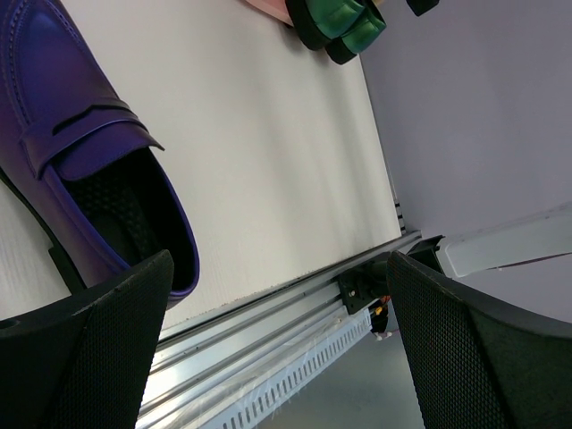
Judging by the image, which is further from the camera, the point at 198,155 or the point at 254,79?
the point at 254,79

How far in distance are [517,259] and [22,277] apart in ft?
1.794

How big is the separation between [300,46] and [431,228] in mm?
533

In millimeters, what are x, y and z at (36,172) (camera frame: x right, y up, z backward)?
(-174, 31, -240)

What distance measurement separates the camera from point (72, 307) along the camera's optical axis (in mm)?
87

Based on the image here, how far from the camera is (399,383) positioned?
2.178 feet

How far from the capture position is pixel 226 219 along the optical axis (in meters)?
0.433

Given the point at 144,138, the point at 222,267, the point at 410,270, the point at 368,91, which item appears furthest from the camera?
the point at 368,91

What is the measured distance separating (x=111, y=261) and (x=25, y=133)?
109mm

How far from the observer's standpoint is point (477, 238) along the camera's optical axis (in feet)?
1.610

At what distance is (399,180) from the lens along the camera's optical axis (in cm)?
90.5

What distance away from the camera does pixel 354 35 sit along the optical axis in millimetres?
617

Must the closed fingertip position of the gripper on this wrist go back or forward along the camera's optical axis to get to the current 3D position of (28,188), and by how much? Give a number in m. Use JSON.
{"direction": "forward", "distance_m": 0.102}

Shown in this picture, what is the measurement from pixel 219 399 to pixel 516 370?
1.210ft

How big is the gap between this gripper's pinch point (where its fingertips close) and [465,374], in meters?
0.081

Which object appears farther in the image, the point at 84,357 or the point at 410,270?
the point at 410,270

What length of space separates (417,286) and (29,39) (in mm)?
316

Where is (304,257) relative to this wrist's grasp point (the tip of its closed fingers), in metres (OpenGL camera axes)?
(0.030, -0.044, -0.382)

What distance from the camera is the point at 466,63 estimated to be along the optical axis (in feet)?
2.557

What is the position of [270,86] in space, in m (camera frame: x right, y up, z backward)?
(-0.026, 0.203, -0.548)

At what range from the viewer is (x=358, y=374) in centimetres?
57.3

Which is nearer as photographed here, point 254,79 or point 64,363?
point 64,363

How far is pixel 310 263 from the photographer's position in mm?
540

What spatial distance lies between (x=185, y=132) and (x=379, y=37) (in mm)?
697

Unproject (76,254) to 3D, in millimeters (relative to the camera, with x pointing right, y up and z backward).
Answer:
(-153, -28, -253)

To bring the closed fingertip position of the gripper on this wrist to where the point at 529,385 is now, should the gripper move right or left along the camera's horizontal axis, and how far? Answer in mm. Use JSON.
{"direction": "right", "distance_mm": 49}

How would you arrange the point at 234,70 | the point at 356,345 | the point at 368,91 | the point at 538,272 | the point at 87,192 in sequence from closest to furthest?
the point at 87,192, the point at 234,70, the point at 356,345, the point at 538,272, the point at 368,91
